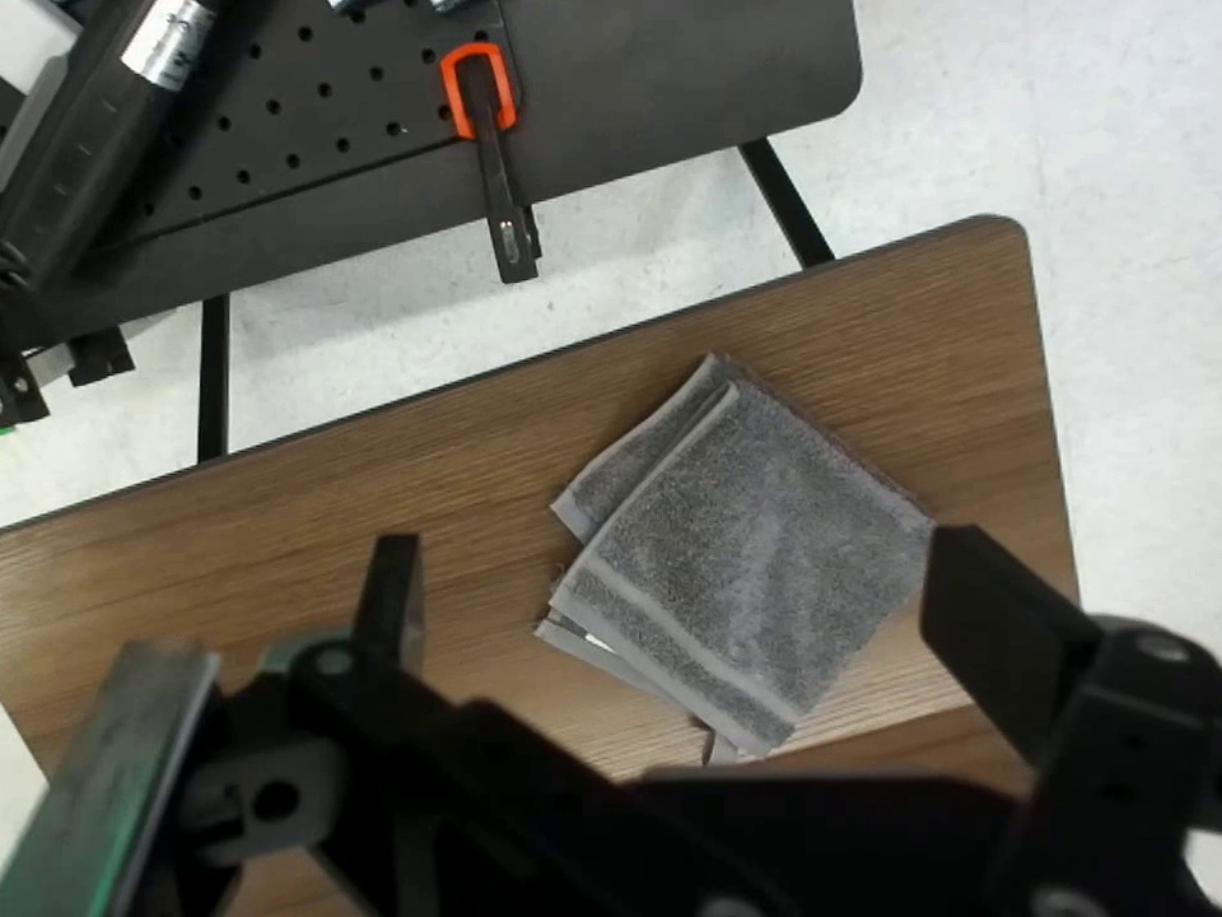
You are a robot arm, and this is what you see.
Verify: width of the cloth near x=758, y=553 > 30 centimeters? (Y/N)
N
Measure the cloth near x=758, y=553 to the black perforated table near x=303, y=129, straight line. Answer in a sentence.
The 3D distance between the cloth near x=758, y=553 and the black perforated table near x=303, y=129 comes to 32.9 centimeters.
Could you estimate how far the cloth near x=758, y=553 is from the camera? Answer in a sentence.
The estimated depth of the cloth near x=758, y=553 from the camera is 52.5 centimeters.
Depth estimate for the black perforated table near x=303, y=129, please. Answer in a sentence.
From where the picture was taken, the black perforated table near x=303, y=129 is about 45.9 centimeters away.
